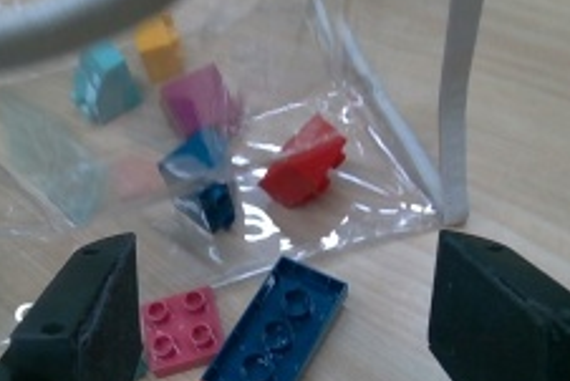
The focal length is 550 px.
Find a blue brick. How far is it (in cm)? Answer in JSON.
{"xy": [276, 336], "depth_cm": 22.1}
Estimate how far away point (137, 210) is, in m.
0.280
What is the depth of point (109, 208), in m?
0.283
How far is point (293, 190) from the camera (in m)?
0.249
